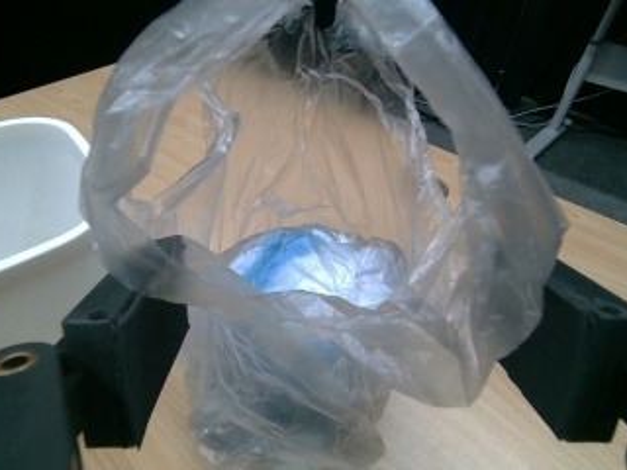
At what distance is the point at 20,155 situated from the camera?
0.246 m

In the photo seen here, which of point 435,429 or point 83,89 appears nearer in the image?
point 435,429

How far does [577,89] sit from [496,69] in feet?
1.430

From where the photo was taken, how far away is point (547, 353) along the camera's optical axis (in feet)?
0.257

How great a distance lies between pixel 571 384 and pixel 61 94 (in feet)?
2.309

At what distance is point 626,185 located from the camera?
1.642m

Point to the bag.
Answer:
(310, 294)

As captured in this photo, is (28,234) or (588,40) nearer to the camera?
(28,234)

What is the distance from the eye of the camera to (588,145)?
72.32 inches

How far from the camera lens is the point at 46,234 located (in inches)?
10.48

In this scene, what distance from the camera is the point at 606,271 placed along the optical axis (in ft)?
1.300

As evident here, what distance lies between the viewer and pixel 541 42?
1.885m

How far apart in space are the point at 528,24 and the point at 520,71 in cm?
19.9

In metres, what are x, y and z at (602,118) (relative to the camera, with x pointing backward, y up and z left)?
(-1.917, 0.512, -1.265)

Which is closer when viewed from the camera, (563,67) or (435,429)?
(435,429)

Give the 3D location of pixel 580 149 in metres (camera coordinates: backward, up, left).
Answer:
(-1.808, 0.353, -1.106)

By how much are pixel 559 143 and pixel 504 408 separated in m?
1.853

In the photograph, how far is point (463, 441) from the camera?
0.278 meters
